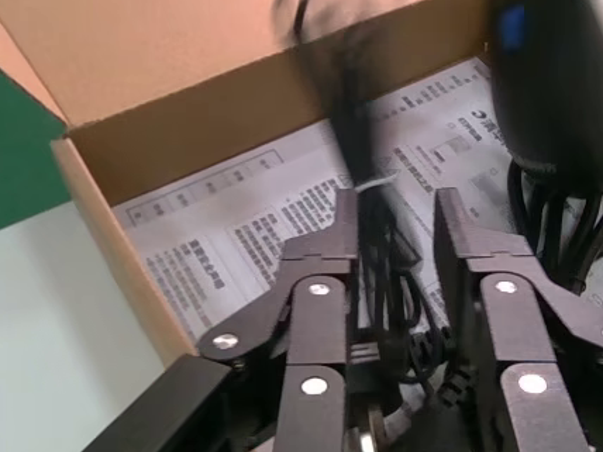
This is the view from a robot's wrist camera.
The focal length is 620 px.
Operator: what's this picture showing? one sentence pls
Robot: A dark two-fingered gripper is over an open cardboard box with printed paper inside, along with bundled black cables and a dark object at the right.
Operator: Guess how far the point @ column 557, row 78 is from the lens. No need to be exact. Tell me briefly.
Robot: Roughly 221 millimetres.
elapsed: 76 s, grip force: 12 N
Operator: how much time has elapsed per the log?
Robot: The log gives 76 s elapsed.
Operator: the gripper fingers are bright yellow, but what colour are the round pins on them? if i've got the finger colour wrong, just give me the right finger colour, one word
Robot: Black
